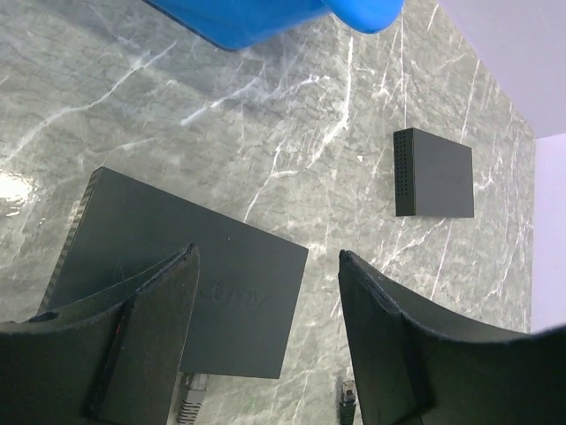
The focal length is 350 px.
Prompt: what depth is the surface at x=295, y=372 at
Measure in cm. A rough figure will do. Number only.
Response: 29

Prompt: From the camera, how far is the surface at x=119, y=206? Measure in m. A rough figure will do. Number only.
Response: 0.19

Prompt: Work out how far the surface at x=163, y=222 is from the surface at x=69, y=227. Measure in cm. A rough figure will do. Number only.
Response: 5

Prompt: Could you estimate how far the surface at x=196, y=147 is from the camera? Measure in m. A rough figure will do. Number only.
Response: 0.25

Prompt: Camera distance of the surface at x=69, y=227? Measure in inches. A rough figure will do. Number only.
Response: 8

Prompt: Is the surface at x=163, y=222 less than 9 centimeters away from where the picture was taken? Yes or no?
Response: No

